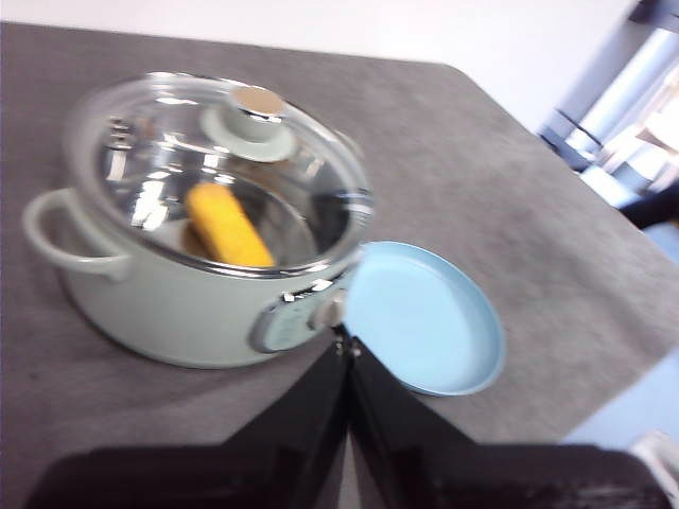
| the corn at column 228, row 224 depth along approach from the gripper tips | 28.4 cm |
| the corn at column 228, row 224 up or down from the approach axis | down |
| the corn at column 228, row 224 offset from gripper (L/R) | left: 10.2 cm |
